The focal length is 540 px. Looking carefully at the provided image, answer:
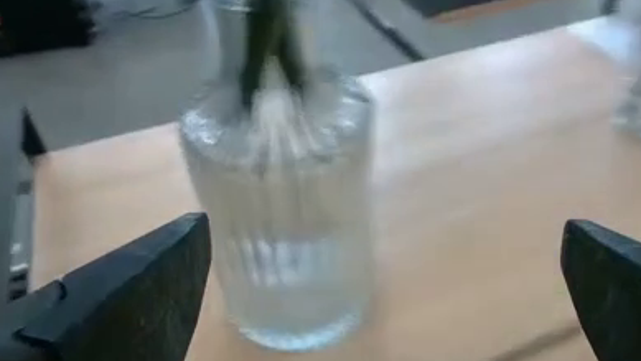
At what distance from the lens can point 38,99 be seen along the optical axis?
2.245m

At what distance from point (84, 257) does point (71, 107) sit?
2170mm

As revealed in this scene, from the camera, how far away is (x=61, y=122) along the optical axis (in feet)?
6.900

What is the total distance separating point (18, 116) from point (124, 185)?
6.3 centimetres

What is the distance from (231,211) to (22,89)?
2.514 metres

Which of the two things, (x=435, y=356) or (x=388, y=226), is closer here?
(x=435, y=356)

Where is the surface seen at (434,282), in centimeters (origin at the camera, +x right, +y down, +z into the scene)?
(4.6, 4.1, 21.3)

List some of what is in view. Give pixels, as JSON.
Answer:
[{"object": "clear ribbed vase", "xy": [277, 208]}]

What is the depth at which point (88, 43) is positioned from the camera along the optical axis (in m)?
2.581

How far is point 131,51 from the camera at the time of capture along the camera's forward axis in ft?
8.169

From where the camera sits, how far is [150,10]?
2.807 metres

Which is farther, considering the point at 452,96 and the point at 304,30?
the point at 452,96

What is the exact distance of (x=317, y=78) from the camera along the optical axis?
142 millimetres

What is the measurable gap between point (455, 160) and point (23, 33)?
271.9 centimetres

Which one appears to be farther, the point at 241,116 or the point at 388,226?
the point at 388,226

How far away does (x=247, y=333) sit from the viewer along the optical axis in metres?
0.200

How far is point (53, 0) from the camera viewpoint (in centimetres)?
241.2

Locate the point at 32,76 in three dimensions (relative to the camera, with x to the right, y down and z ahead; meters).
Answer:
(-1.270, -0.460, 2.386)
